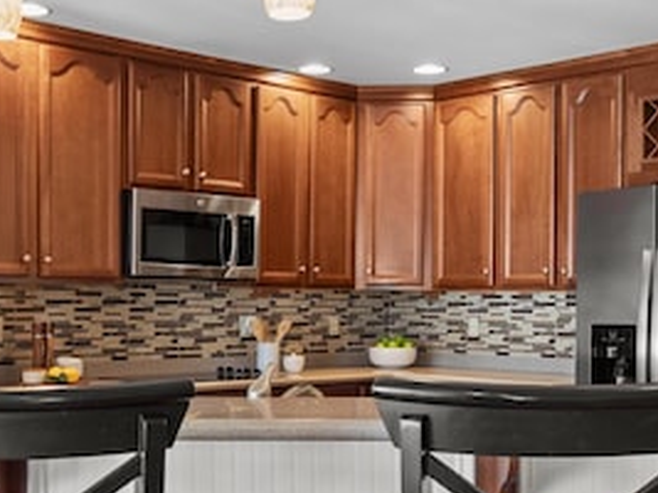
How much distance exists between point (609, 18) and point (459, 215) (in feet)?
4.74

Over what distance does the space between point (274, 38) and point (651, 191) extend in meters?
1.67

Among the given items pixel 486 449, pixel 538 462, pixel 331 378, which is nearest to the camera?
pixel 486 449

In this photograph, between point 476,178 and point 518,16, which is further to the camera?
point 476,178

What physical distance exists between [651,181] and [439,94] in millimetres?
1278

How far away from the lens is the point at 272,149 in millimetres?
5222

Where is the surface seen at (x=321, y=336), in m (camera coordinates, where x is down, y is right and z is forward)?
(0.49, -0.04, 5.82)

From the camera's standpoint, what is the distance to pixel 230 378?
197 inches

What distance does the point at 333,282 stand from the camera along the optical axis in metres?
5.49

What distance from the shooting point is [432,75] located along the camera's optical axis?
17.6 feet

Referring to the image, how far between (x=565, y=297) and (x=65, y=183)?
2.55m

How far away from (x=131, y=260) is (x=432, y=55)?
164cm

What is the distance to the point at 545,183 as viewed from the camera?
5.14 meters

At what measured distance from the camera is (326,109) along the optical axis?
550 cm

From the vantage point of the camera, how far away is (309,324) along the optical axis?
576cm

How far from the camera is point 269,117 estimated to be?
5217 millimetres

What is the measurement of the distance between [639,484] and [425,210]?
375 cm

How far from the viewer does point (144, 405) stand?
1338 mm

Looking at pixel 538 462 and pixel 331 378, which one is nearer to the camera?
pixel 538 462

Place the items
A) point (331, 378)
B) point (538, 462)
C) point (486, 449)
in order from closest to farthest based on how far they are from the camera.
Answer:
point (486, 449), point (538, 462), point (331, 378)

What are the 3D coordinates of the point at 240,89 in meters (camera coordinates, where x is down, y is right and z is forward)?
(-0.73, -0.42, 5.10)

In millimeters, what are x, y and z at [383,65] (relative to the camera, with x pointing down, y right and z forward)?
(-853, 255, 5140)

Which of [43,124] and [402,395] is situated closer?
[402,395]
